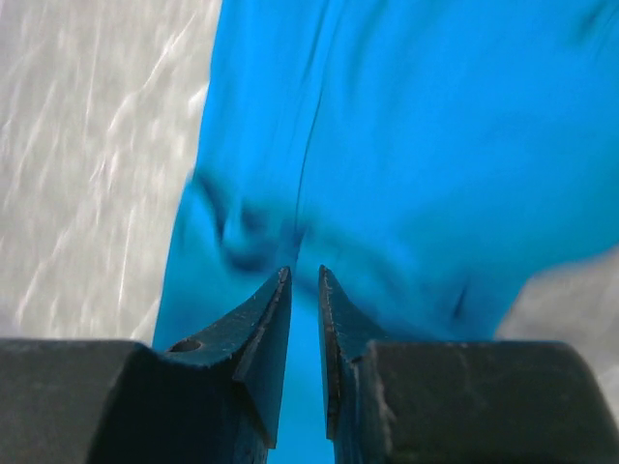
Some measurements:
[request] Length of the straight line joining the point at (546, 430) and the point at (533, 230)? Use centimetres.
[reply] ~15 centimetres
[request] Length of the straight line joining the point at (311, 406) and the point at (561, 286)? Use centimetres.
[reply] ~16 centimetres
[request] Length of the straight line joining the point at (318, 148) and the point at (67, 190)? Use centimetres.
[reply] ~29 centimetres
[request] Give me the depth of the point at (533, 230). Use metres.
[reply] ~0.16 metres
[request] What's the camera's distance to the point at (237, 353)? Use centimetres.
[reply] ~7 centimetres
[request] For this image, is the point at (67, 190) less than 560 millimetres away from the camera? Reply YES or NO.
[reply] YES
